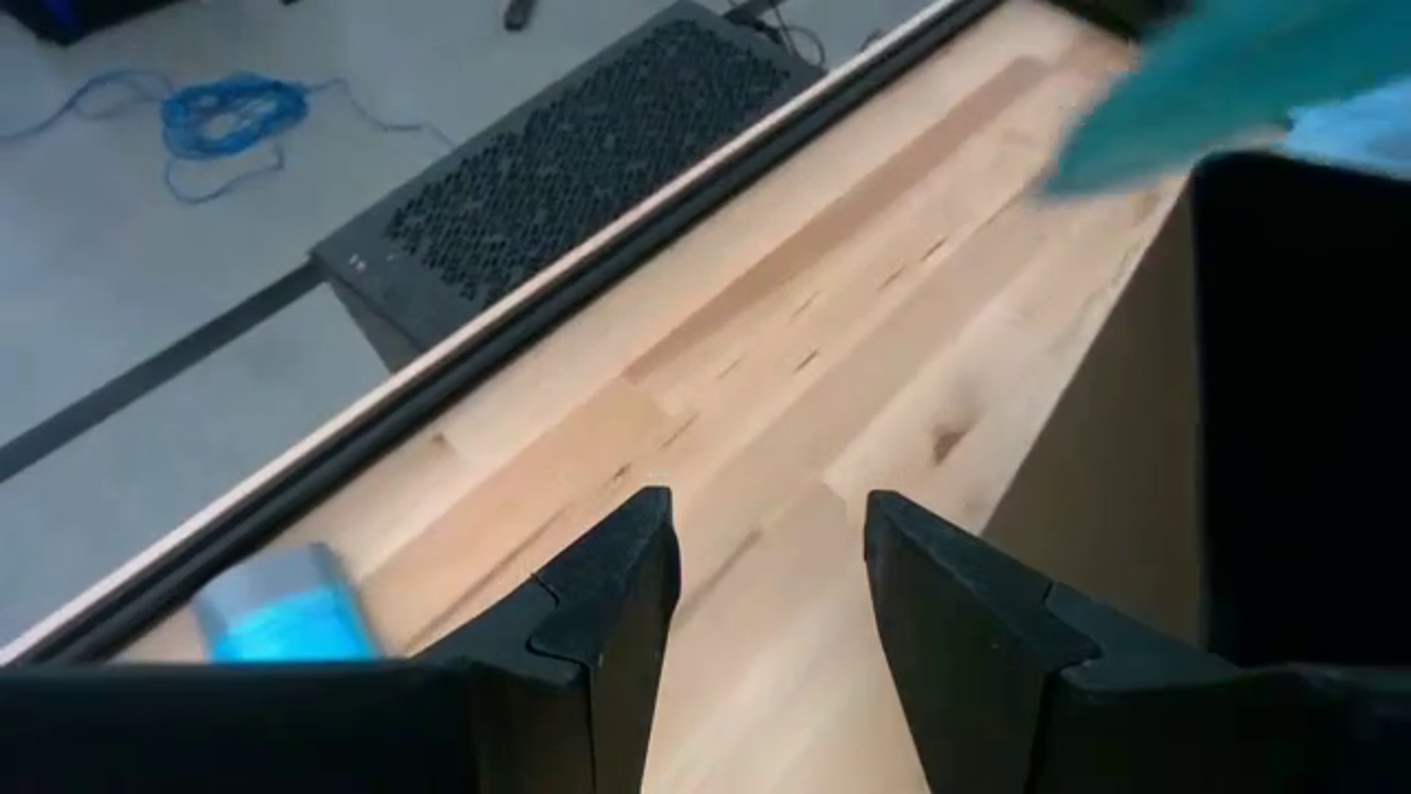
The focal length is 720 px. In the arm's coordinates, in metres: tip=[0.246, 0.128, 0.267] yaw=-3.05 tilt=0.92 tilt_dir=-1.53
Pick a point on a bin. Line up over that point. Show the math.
Bin: pixel (1301, 398)
Where the gripper would land: (702, 751)
Gap right in the picture ≈ 0.221 m
Gap up in the picture ≈ 0.102 m
Picture right, in the arm's axes = (cos(yaw), sin(yaw)) = (cos(-3.05), sin(-3.05)) = (-0.996, -0.091)
Picture up, in the arm's axes = (-sin(yaw), cos(yaw)) = (0.091, -0.996)
Move = gap right * picture right + gap up * picture up = 0.221 * (-0.996, -0.091) + 0.102 * (0.091, -0.996) = (-0.211, -0.122) m
Goal = tip + move = (0.246, 0.128) + (-0.211, -0.122) = (0.035, 0.006) m
Length of the move = sqrt((-0.211)^2 + (-0.122)^2) = 0.244 m
Lined up before moving (within 0.02 m)? 0.244 >= 0.02, so no
